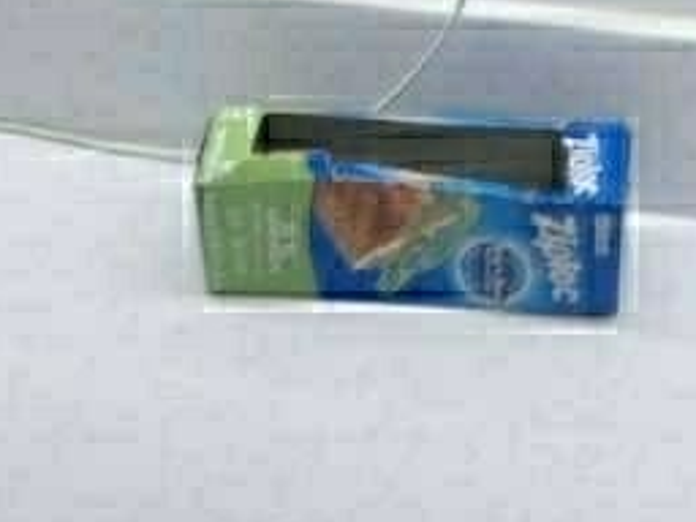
Physically, the Ziploc box is about 7 in in length.
From the image, the width of the Ziploc box is estimated at 3 in.
